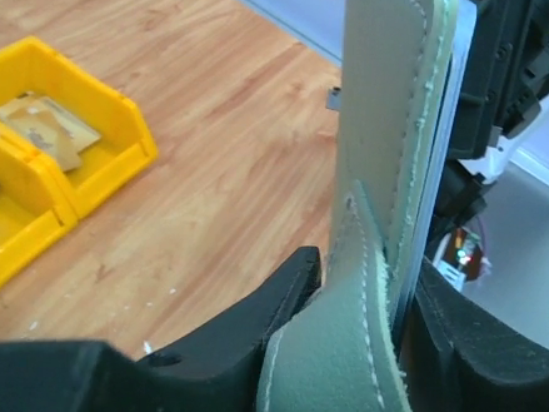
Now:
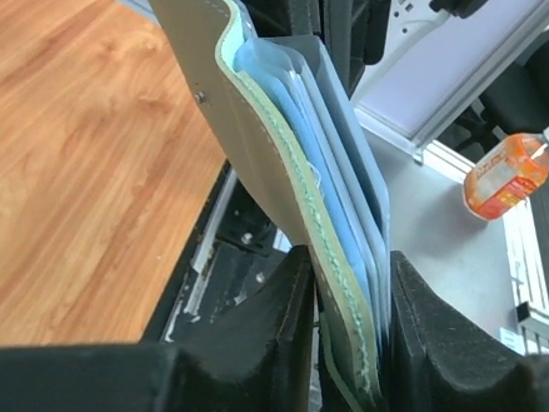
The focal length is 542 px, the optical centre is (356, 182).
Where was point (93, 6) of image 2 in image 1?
[288, 52]
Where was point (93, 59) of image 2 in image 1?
[283, 97]
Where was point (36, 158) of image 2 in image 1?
[229, 179]
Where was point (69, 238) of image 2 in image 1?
[246, 250]
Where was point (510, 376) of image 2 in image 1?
on the gripper
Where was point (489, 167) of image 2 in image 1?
out of view
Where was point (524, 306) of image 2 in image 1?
out of view
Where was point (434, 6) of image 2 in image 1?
out of view
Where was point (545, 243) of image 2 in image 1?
out of view
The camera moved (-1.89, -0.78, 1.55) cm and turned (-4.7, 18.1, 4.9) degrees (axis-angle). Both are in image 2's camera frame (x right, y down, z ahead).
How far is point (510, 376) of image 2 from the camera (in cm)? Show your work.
Match in image 1: it moves with the camera, so can't triangulate
Depth ≈ 3.4 cm
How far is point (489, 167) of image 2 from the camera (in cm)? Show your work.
Match in image 1: out of view, so can't triangulate
Depth ≈ 94.1 cm
